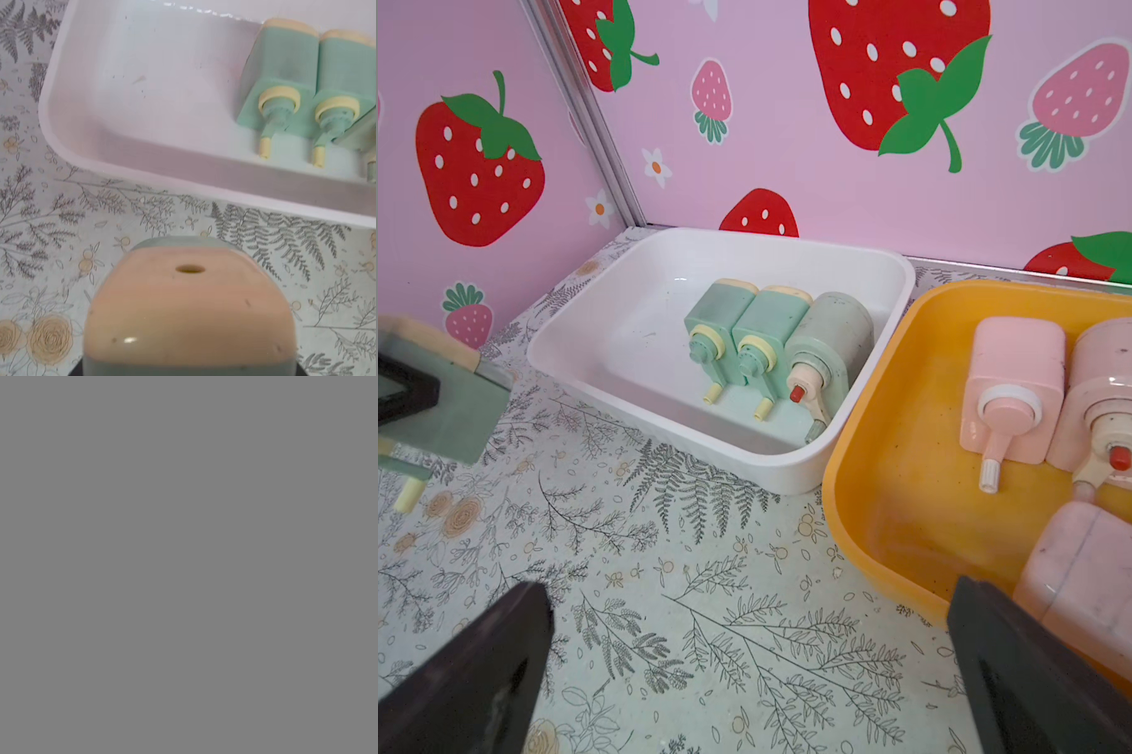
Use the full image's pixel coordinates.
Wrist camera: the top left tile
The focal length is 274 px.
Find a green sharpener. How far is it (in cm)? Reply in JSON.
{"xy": [189, 327], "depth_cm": 6.3}
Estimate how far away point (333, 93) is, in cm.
23.4
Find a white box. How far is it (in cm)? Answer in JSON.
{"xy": [60, 72], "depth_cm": 23.5}
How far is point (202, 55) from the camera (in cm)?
31.7
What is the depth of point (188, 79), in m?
0.309
